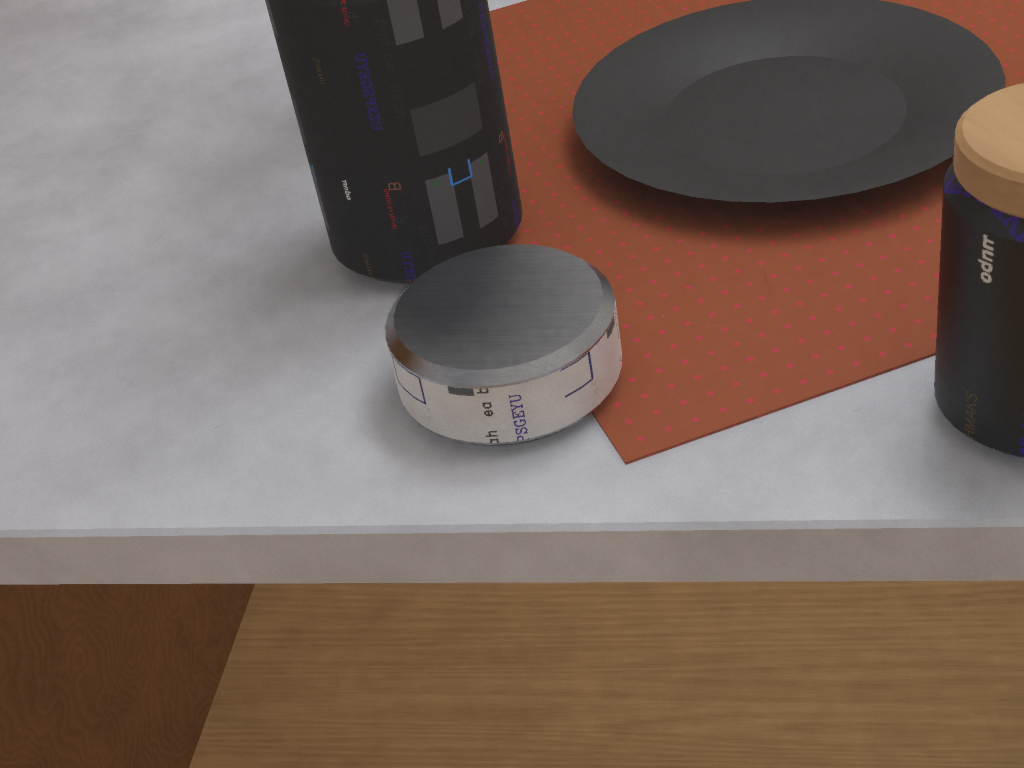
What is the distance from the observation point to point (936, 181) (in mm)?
609

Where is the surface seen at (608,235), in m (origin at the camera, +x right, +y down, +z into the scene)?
(0.041, -0.063, 0.614)

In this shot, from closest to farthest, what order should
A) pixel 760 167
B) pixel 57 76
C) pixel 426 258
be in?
pixel 426 258
pixel 760 167
pixel 57 76

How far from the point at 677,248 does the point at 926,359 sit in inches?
4.77

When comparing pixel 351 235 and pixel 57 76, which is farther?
pixel 57 76

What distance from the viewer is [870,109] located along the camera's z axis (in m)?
0.66

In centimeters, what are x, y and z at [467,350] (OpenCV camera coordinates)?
(-1.6, -1.2, 50.6)

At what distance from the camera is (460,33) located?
0.55 meters

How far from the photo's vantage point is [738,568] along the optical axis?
48.4cm

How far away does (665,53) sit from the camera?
71.1cm

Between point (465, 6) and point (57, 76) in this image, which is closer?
point (465, 6)

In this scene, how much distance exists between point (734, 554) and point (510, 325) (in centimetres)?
11.3

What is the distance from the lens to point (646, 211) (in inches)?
24.56

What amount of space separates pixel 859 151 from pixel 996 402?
19.9 cm

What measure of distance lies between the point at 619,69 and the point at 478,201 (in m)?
0.15

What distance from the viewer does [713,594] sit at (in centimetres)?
148.9

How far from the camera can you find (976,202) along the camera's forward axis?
0.43m
